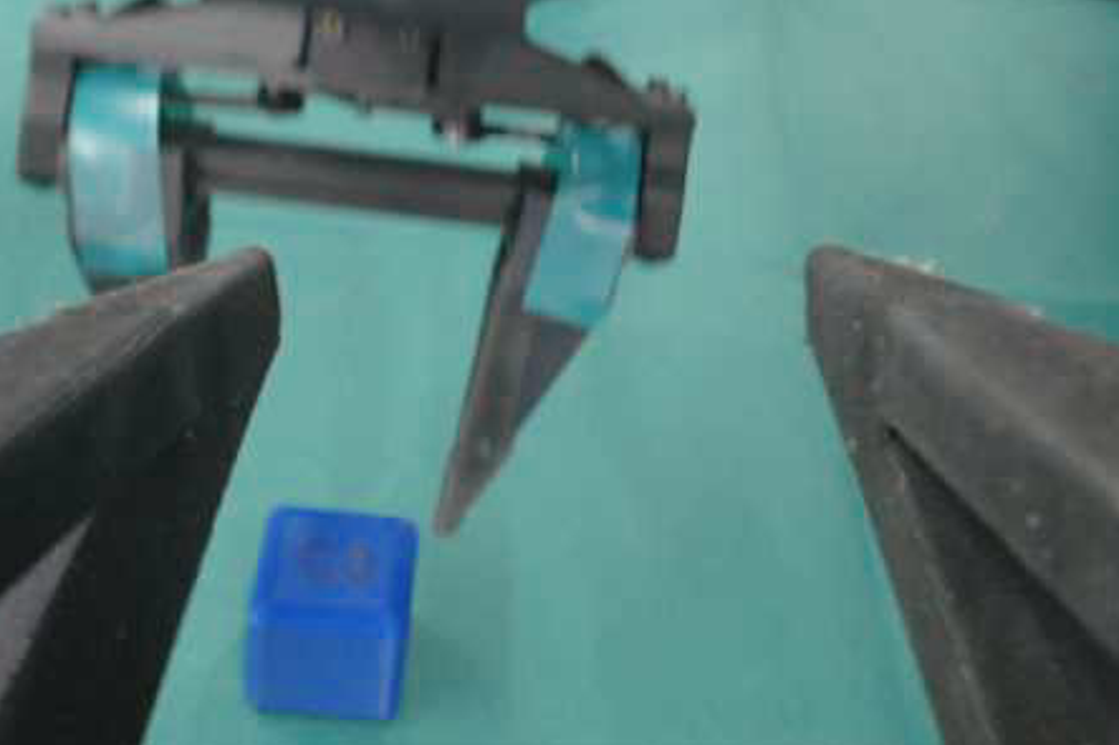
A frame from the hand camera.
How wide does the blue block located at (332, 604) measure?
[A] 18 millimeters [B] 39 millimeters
[B] 39 millimeters
